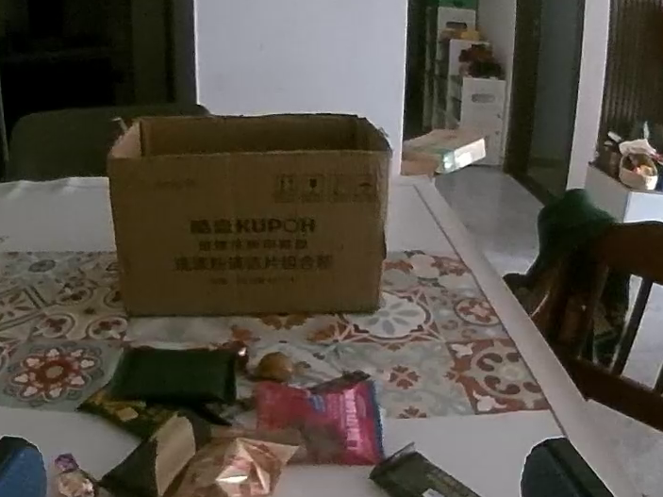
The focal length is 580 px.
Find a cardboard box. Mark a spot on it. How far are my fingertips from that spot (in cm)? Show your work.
Where the fingertips would meet: at (289, 428), depth: about 12.9 cm
Cardboard box: at (230, 212), depth: about 47.2 cm
Forward = object depth - fingertip depth = 47.2 - 12.9 = 34.3 cm
Right of the fingertips: about -4.5 cm
Down from the fingertips: about -8.2 cm
Distance = sqrt(forward^2 + right^2 + down^2) = sqrt(34.3^2 + (-4.5)^2 + (-8.2)^2) = 35.6 cm
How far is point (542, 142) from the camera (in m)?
3.195
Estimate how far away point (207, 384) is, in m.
0.396
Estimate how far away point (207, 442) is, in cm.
35.6
